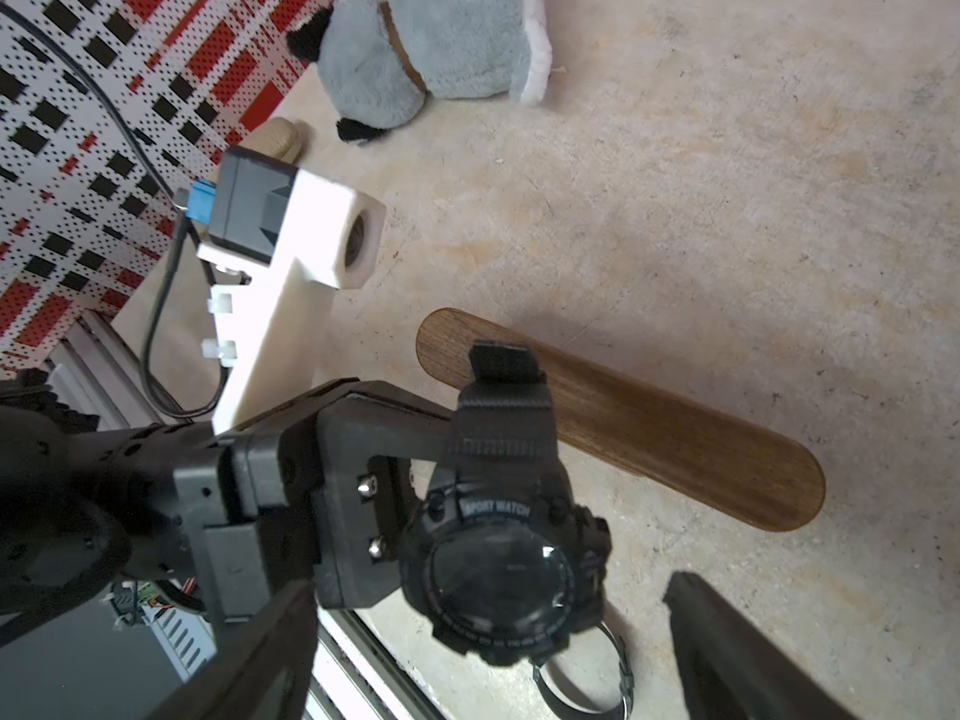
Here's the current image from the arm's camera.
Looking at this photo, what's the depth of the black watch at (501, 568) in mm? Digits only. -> 99
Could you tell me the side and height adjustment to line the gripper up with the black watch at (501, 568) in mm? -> 3 to the right, 5 up
